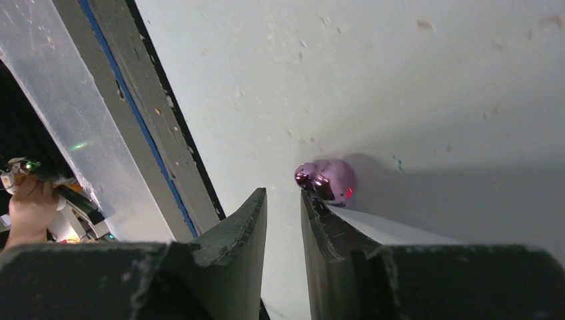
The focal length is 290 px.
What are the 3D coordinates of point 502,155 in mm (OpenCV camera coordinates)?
(65, -2, 85)

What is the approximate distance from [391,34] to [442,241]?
0.080m

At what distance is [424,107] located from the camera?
93mm

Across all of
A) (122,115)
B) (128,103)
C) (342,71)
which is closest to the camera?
(342,71)

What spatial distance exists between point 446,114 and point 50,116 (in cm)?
59.5

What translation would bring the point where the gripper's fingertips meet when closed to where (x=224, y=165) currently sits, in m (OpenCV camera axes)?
(-0.040, -0.015, 0.043)

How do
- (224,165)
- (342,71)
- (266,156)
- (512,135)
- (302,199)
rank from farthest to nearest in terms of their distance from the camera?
(224,165) > (266,156) > (302,199) > (342,71) > (512,135)

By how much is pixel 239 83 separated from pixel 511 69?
0.359 feet

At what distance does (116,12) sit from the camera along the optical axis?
0.185m

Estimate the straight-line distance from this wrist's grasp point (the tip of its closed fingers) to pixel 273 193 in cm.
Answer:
2.3

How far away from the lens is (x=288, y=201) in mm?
165

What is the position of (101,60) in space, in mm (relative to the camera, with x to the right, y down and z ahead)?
(-148, -81, 229)

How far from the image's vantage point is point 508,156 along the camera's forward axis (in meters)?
0.084

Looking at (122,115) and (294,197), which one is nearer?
(294,197)

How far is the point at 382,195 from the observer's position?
12.0 cm

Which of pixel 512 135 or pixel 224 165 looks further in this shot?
pixel 224 165

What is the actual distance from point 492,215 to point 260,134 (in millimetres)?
106

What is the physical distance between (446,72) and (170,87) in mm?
164

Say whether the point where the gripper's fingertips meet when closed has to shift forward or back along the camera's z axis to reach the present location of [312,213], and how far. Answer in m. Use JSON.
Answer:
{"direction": "back", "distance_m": 0.043}

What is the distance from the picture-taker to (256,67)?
0.435 feet

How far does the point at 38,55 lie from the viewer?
1.146 ft

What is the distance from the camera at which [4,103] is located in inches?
29.53

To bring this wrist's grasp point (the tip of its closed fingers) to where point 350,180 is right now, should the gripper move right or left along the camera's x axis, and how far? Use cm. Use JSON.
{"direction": "right", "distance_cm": 2.9}

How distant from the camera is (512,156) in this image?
3.28 inches

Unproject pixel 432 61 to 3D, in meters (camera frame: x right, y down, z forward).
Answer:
(0.044, -0.030, 0.085)

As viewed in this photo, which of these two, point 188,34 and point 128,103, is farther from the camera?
point 128,103

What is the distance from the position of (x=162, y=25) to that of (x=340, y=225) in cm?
14.9
